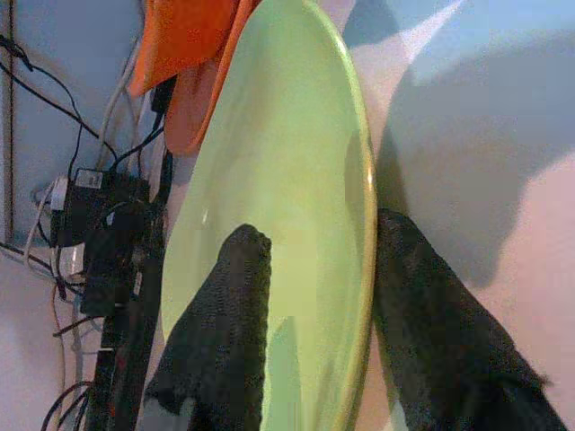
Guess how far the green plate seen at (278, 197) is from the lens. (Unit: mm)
About 170 millimetres.
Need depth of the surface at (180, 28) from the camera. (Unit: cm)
About 25.2 centimetres.
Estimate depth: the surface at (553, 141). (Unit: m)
About 0.079 metres.
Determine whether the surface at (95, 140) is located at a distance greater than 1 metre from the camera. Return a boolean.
False
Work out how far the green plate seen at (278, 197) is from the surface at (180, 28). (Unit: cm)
About 16.5 centimetres.
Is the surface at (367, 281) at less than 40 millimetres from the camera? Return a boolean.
False
